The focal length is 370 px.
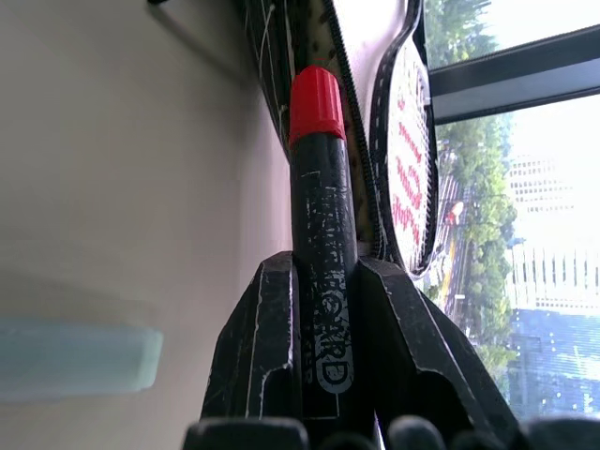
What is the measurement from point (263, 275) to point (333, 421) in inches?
1.19

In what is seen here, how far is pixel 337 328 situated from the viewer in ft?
0.241

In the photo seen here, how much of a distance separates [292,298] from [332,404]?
20 mm

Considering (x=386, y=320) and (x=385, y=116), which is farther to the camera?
(x=385, y=116)

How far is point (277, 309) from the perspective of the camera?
2.56 inches

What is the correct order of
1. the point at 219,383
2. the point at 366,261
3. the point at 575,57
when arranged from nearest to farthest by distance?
the point at 219,383 → the point at 366,261 → the point at 575,57

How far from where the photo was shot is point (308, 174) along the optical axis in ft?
0.317

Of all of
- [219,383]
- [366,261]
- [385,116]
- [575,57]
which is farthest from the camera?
[575,57]

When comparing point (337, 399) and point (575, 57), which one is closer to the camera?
point (337, 399)

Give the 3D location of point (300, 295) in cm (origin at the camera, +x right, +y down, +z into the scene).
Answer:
(0.1, 1.5, 8.0)

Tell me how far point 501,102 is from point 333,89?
72.5cm

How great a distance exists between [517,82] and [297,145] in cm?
69.8

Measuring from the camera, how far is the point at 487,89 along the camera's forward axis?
0.671 metres

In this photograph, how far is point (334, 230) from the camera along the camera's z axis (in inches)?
3.44

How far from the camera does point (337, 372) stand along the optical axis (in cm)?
6.9

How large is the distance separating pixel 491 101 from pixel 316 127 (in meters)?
0.733

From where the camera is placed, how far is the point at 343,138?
10.6 cm

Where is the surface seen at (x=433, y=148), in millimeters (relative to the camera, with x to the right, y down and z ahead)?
(184, -101, 490)

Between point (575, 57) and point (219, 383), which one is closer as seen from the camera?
point (219, 383)

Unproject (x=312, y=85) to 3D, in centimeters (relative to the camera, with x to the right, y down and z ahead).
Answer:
(0.5, -4.1, 11.0)

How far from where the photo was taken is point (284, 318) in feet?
0.208

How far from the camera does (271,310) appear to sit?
65 mm

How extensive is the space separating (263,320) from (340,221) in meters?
0.035
